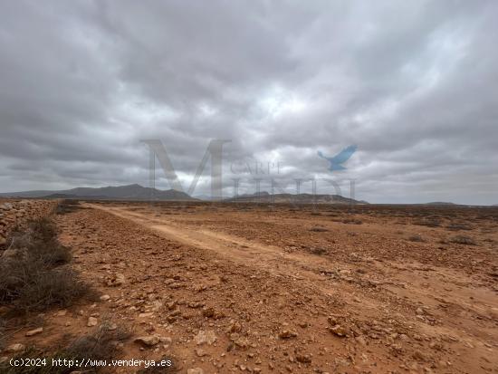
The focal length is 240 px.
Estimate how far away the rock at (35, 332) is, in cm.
312.1
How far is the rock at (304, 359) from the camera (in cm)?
294.1
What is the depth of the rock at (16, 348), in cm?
274.0
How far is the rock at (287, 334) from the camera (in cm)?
336.7
